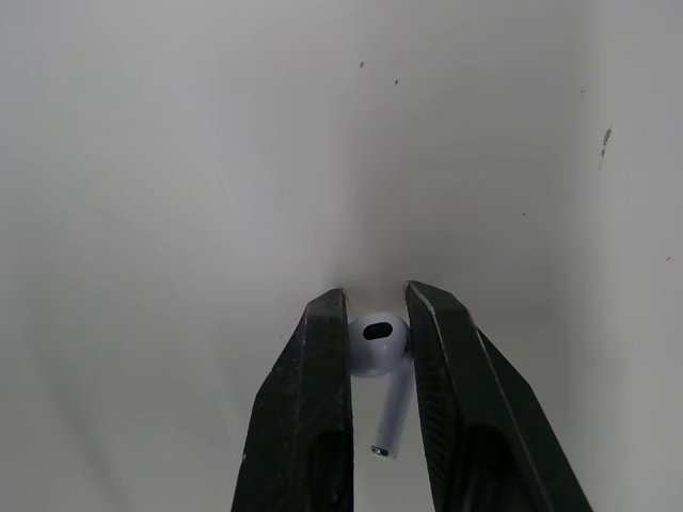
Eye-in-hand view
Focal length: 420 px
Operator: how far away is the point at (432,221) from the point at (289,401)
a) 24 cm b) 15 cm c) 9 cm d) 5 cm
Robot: d)
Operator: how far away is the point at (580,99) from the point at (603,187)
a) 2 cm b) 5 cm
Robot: a)
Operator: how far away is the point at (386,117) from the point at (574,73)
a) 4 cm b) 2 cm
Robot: a)
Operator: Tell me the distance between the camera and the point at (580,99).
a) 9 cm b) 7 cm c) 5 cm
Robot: a)
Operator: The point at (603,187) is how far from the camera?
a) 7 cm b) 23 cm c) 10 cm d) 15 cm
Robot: c)
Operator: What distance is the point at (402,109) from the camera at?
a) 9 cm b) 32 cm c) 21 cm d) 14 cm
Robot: a)
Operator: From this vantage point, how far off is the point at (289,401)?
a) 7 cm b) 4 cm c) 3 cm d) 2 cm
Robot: a)
